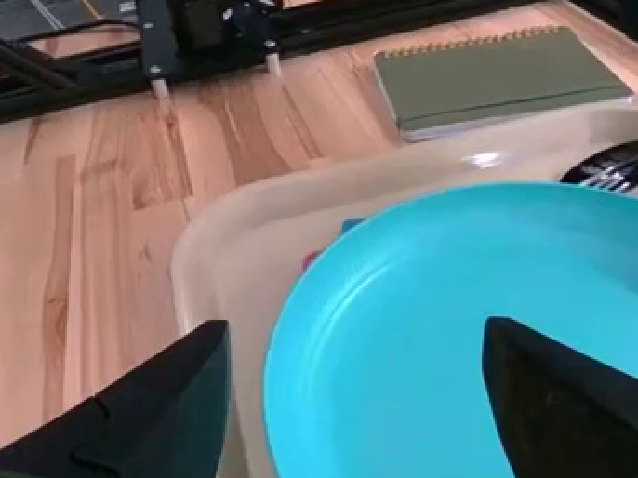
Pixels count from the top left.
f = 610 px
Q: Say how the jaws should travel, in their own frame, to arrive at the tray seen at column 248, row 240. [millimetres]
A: Move 49mm to the left, 79mm down and 262mm forward.
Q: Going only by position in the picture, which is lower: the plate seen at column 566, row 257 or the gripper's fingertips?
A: The gripper's fingertips are lower in the picture.
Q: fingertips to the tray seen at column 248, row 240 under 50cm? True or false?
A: True.
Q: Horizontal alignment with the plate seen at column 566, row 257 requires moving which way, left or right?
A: I'd say right.
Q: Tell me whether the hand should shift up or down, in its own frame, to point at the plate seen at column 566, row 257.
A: Move down.
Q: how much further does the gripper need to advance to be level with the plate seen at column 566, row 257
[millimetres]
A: The plate seen at column 566, row 257 is 212mm ahead.
